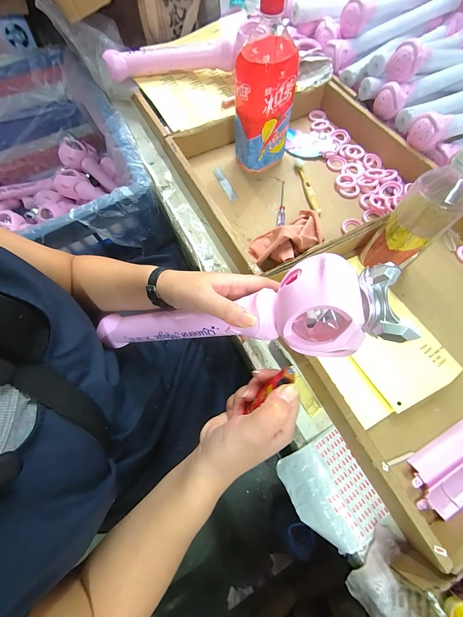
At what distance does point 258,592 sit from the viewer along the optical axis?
68.4 centimetres

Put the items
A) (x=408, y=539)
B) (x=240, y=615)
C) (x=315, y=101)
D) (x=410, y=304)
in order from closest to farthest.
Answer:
(x=408, y=539) < (x=410, y=304) < (x=315, y=101) < (x=240, y=615)

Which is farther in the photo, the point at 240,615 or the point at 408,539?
the point at 240,615

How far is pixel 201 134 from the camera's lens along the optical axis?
19.15 inches

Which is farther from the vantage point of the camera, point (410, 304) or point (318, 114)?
point (318, 114)

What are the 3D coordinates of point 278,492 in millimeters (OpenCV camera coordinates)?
(165, 651, 874)

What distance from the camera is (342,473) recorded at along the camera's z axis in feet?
0.97

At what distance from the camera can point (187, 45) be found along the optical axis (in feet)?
1.62

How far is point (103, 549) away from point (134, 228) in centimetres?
49.7

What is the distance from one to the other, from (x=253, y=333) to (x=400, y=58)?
21.83 inches

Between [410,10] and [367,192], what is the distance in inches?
18.25

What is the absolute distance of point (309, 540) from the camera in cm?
63.9

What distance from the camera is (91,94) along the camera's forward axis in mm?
552

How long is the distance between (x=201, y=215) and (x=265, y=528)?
0.98 meters

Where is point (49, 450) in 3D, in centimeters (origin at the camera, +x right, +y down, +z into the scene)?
(-14.2, 11.0, 19.2)

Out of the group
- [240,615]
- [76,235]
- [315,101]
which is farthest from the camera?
[240,615]

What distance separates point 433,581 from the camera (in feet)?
0.74

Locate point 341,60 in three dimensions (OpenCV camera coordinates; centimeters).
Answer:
(23.2, -52.1, 51.9)

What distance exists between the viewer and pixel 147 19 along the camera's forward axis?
538mm

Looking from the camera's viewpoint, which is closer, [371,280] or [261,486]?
[371,280]

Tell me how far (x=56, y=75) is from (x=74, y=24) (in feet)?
0.90

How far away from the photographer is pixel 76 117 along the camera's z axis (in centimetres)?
77.9

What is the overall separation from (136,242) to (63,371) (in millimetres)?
357
